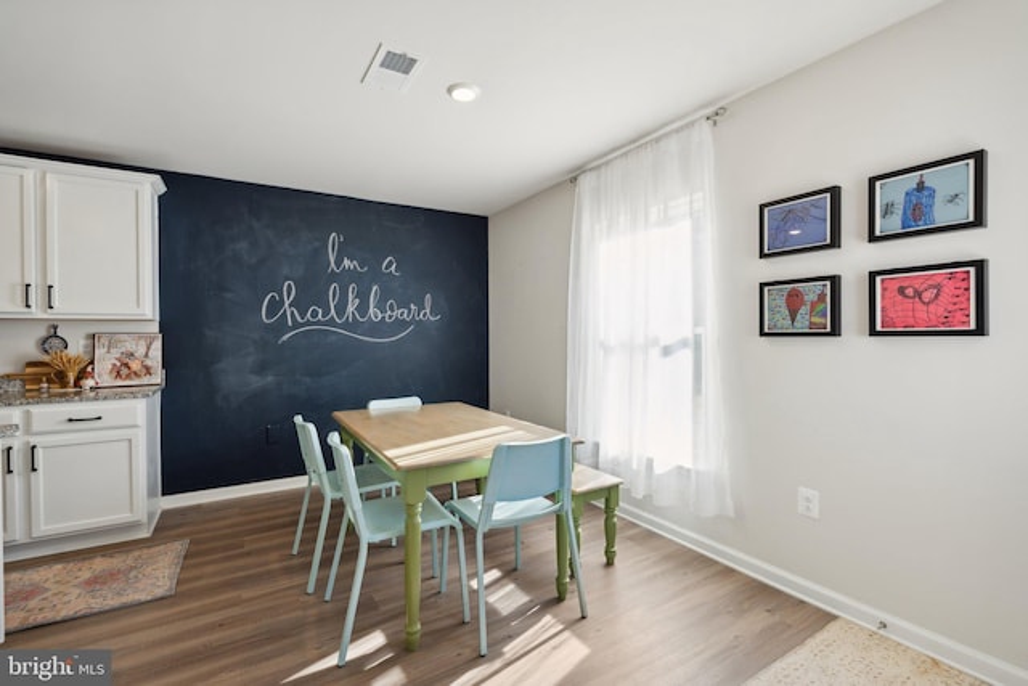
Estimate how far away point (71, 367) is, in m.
3.09
